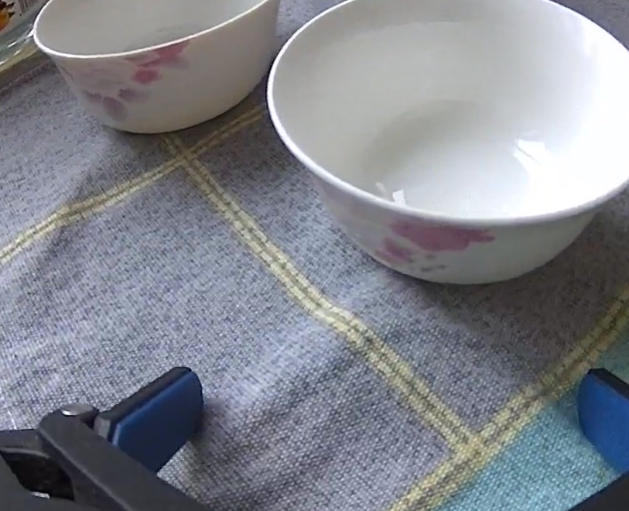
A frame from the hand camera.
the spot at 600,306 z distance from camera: 16 centimeters
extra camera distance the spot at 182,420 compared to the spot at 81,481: 5 centimeters
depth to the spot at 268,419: 15 centimeters
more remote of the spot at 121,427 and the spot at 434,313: The spot at 434,313
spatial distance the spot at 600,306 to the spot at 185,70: 16 centimeters
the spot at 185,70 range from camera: 19 centimeters
